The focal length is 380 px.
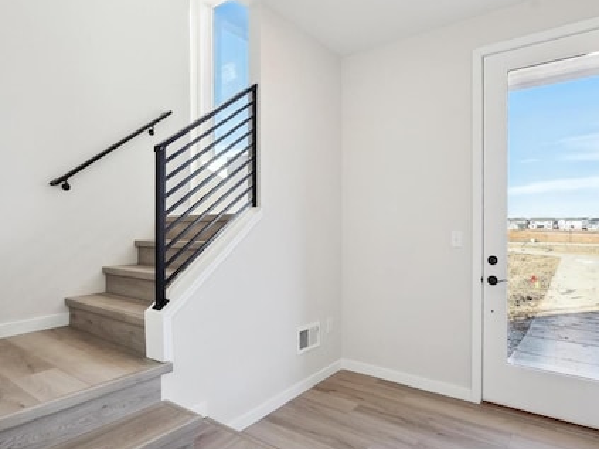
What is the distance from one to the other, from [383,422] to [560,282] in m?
1.43

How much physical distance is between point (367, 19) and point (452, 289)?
2081 mm

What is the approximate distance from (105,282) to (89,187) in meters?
0.74

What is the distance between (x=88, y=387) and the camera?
1.75 metres

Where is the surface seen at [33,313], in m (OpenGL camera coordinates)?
(-1.79, -0.59, -2.67)

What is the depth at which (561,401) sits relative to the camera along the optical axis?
2448 millimetres

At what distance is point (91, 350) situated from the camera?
7.38 ft

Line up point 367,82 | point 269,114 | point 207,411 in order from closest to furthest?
point 207,411 < point 269,114 < point 367,82

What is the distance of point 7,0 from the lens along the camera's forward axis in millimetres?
2474

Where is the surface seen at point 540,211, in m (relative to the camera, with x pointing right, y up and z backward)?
(1.56, 0.09, -2.46)

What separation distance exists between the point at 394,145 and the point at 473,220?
0.86 metres

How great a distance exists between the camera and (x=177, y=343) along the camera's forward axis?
2.10m

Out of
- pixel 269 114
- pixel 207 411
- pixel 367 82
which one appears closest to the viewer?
pixel 207 411

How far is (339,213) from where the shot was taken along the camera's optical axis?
11.1 feet

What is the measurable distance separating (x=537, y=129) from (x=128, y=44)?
125 inches

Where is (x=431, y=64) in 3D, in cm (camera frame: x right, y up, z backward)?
(101, 123, -287)

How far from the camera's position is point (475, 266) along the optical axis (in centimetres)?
271

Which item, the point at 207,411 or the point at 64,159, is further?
the point at 64,159

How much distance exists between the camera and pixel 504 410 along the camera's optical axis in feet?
8.67

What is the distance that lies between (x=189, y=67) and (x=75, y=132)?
1279mm

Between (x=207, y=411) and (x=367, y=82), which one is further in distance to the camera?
(x=367, y=82)

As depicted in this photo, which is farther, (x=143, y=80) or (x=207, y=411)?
(x=143, y=80)

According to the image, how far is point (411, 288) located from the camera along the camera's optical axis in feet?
9.96
